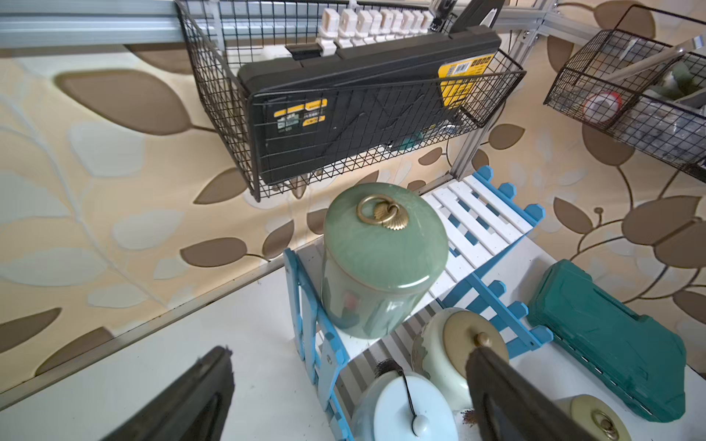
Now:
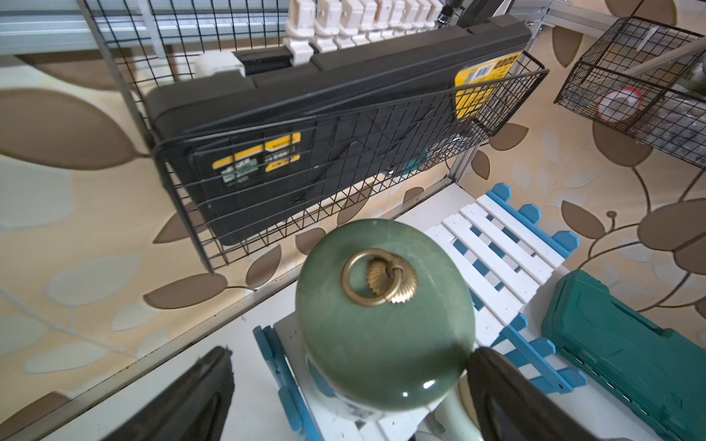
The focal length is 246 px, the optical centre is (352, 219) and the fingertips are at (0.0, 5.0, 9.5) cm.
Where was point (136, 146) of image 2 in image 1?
[191, 119]
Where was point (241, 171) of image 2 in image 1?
[289, 122]
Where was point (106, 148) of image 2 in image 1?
[170, 119]
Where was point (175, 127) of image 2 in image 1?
[258, 87]
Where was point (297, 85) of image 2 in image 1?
[328, 67]
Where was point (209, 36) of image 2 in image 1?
[257, 35]
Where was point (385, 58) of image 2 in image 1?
[386, 53]
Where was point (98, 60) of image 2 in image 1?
[180, 50]
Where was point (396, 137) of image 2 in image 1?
[393, 114]
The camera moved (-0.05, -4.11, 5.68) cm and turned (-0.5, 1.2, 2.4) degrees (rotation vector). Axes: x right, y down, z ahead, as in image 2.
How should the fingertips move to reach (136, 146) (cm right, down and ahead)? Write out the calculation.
Match in image 1: (191, 119)
Lens distortion: small
With the camera's turn undone = (191, 119) rotated by (0.5, -1.2, -2.4) degrees = (179, 122)
Shift in x = 179 - 136 = 43 px
Pixels from centre = 179 - 352 = -173 px
Depth = (focal length * move right - pixels from centre * move ahead) / shift = (246 * (-0.05) - (-173) * 5.68) / 43 = (-12.3 - (-982.64)) / 43 = 970.34 / 43 = 22.6 cm
Right of the camera ~ -19.9 cm
Down from the camera ~ -6.3 cm
Offset = (right, down, depth) - fingertips = (-19.9, -6.3, 22.6) - (0.0, 5.0, 9.5) = (-19.9, -11.3, 13.1) cm
Would the fingertips close on that exact spot? no
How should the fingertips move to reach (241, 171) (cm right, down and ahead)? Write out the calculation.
Match in image 1: (289, 122)
Lens distortion: small, but non-square pixels can throw off triangulation
Depth by eye ~ 10.5 cm
Right of the camera ~ -4.7 cm
Down from the camera ~ -1.9 cm
Offset = (right, down, depth) - fingertips = (-4.7, -1.9, 10.5) - (0.0, 5.0, 9.5) = (-4.7, -6.9, 1.0) cm
Would the fingertips close on that exact spot? no
